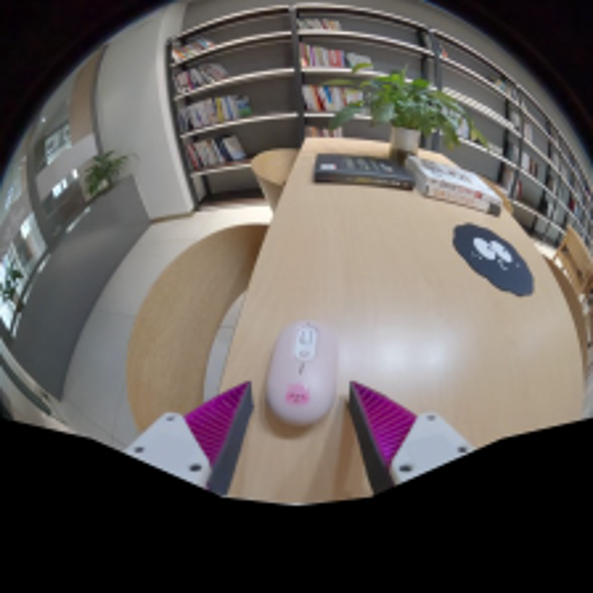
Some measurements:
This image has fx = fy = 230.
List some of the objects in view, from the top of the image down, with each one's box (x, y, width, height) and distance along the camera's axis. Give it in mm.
1. white book: [222, 135, 24, 26], 1702 mm
2. wooden chair: [251, 148, 48, 64], 834 mm
3. black book: [315, 154, 101, 37], 495 mm
4. white book: [405, 156, 98, 56], 422 mm
5. wooden chair: [127, 225, 140, 207], 345 mm
6. pink computer mouse: [267, 320, 72, 106], 184 mm

